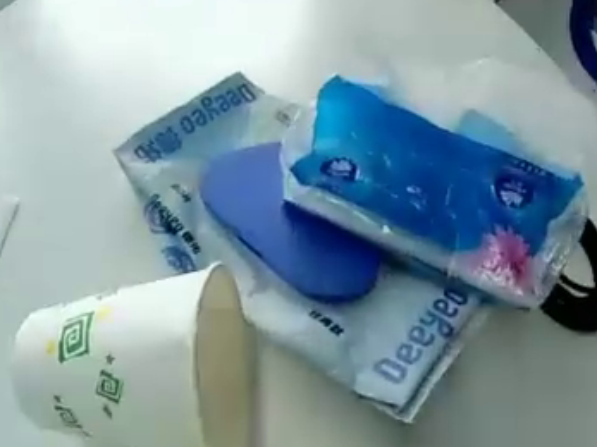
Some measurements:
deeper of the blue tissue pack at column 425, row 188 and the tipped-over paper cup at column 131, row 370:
The blue tissue pack.
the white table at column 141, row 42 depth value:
35.1cm.
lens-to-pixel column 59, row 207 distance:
21.7cm.
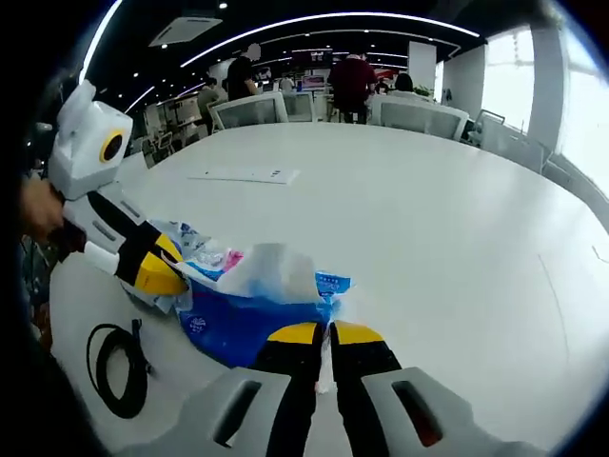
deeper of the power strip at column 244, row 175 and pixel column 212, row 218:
The power strip at column 244, row 175.
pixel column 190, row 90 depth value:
352.8cm.
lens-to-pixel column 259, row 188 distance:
34.6cm.
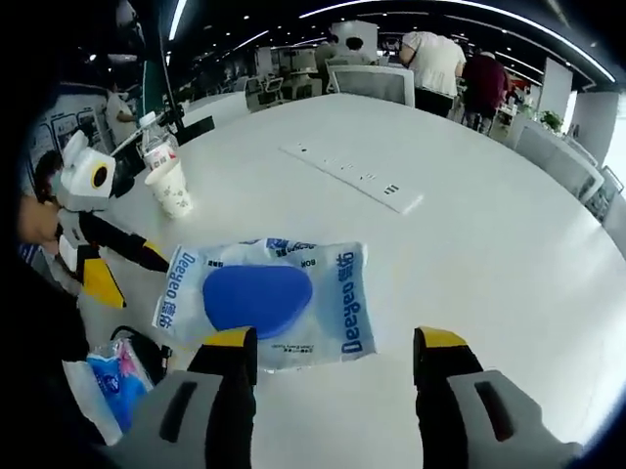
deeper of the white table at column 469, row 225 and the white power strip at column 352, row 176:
The white power strip.
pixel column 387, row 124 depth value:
51.1cm.
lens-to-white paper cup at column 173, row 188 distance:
23.5cm.
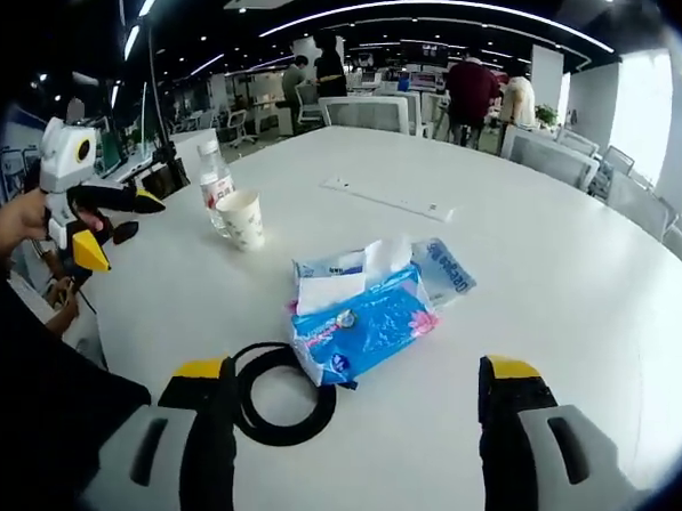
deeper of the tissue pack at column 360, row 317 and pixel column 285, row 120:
Pixel column 285, row 120.
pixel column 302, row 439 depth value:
17.4cm.
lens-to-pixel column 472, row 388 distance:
19.9cm.
